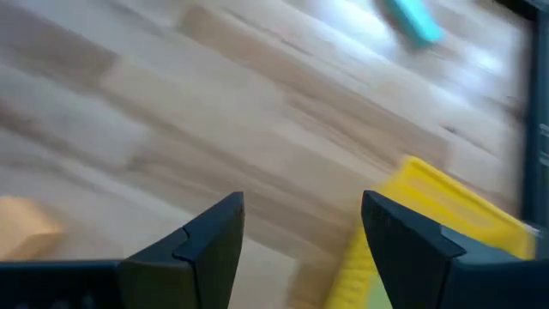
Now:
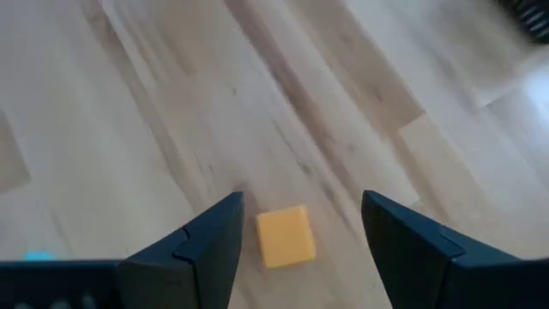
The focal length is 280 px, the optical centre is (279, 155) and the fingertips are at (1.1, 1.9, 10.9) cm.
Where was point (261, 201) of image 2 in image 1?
out of view
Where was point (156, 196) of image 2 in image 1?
out of view
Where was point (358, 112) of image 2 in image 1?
[49, 81]
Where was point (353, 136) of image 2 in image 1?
[54, 108]
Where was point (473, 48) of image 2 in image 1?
out of view
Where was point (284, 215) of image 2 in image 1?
out of view
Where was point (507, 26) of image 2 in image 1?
out of view
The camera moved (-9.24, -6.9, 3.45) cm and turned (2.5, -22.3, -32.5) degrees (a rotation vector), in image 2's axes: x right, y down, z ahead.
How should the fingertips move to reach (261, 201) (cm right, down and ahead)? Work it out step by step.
Match in image 1: out of view, so can't triangulate
Depth by eye ~ 19.3 cm
Right of the camera = (x - centre x) * depth / focal length = (261 - 279) * 19.3 / 280 = -1.2 cm
Down from the camera = (y - centre y) * depth / focal length = (201 - 155) * 19.3 / 280 = 3.2 cm
Offset = (right, down, depth) - fingertips = (-1.2, 3.2, 19.3) - (1.1, 1.9, 10.9) = (-2.3, 1.3, 8.4) cm
Would closing now pinch that exact spot? no
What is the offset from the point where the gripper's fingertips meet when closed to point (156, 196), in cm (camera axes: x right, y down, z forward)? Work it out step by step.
Match in image 1: out of view, so can't triangulate
Depth by eye ~ 18.9 cm
Right of the camera = (x - centre x) * depth / focal length = (156 - 279) * 18.9 / 280 = -8.3 cm
Down from the camera = (y - centre y) * depth / focal length = (196 - 155) * 18.9 / 280 = 2.8 cm
Offset = (right, down, depth) - fingertips = (-8.3, 2.8, 18.9) - (1.1, 1.9, 10.9) = (-9.4, 0.9, 8.0) cm
Would closing now pinch that exact spot? no
